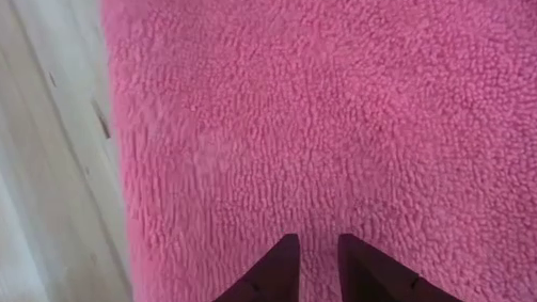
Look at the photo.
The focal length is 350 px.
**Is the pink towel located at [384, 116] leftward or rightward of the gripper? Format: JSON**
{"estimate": "right"}

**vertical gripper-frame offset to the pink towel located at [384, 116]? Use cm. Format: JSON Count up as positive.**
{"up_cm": 3.7}

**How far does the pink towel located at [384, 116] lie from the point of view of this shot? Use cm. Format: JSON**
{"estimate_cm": 11.7}

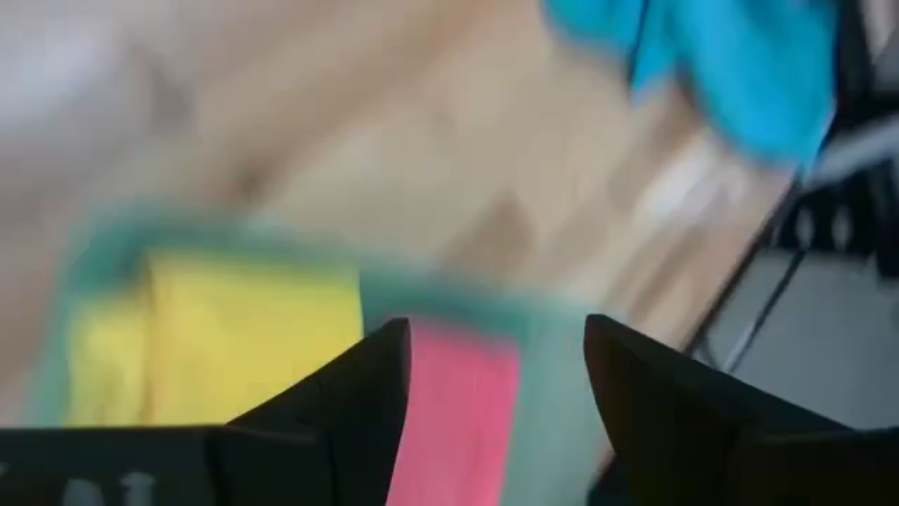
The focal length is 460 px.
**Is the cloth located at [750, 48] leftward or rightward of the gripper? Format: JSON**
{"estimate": "right"}

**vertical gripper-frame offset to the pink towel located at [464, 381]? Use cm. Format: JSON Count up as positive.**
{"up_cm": -11.6}

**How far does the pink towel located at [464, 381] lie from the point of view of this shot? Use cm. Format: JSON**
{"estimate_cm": 28.8}

